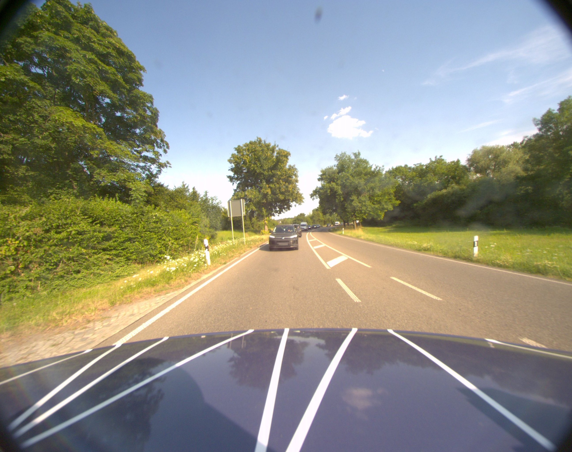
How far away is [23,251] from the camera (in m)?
4.92

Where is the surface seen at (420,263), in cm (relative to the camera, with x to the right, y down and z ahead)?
(551, 146, 829)

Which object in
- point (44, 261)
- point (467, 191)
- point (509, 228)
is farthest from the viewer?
point (467, 191)

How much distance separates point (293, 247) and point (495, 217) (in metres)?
39.5

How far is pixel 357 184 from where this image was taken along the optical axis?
33.8 metres

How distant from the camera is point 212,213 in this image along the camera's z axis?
16.1m

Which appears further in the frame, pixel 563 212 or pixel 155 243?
pixel 563 212

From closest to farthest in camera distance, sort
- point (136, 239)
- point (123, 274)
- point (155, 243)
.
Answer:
1. point (123, 274)
2. point (136, 239)
3. point (155, 243)

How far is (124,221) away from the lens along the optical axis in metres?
7.79

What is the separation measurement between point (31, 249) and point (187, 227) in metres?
7.61

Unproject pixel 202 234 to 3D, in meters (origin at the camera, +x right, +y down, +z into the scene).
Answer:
(-5.96, 0.43, 14.14)

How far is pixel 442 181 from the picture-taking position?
52.4 m

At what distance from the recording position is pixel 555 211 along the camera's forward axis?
1020 inches

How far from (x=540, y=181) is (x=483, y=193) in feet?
37.6

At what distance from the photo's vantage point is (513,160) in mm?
41660

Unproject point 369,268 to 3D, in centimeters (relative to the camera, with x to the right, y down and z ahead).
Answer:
(303, 149, 742)

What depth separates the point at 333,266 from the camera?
778 centimetres

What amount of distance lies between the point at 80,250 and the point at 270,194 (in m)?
23.2

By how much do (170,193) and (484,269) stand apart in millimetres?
25124

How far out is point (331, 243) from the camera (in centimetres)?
1788

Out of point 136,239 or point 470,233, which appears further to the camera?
point 470,233

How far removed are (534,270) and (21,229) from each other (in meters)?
14.3

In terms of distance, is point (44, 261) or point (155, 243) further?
point (155, 243)
